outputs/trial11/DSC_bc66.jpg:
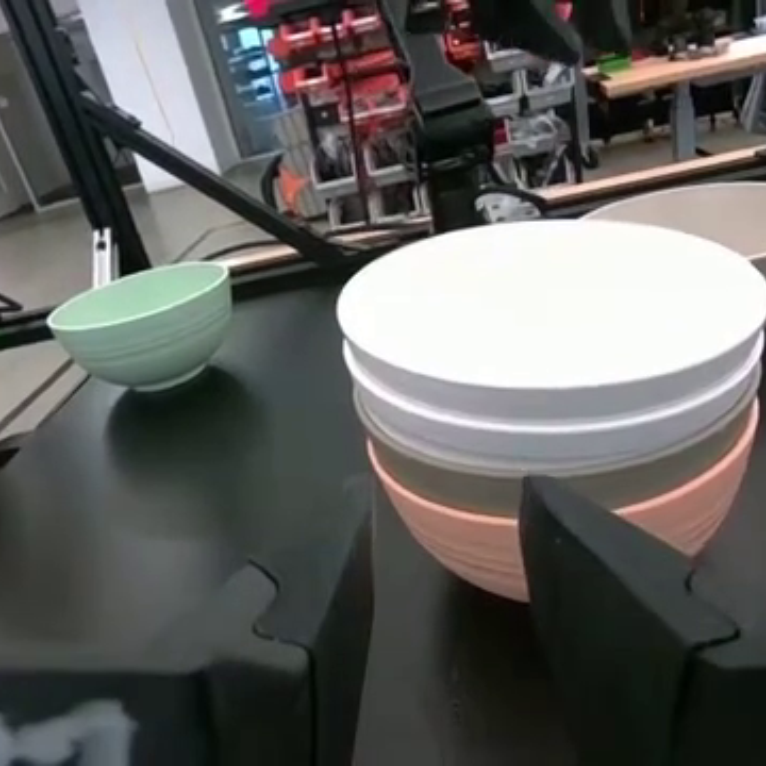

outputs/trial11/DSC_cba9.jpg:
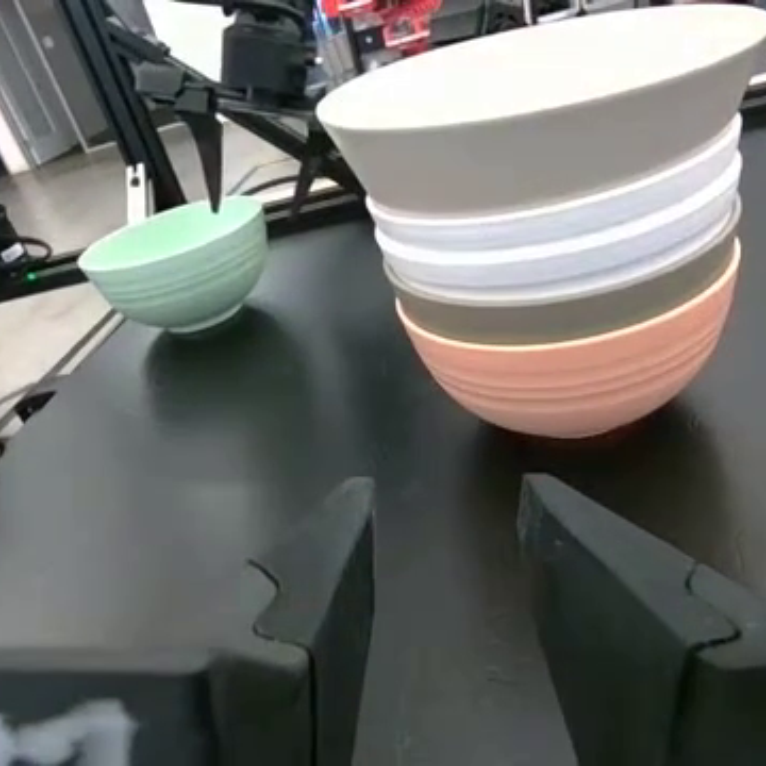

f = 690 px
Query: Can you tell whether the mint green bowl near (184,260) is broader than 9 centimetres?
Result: yes
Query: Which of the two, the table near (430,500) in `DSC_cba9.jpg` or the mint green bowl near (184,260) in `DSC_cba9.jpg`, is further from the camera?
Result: the mint green bowl
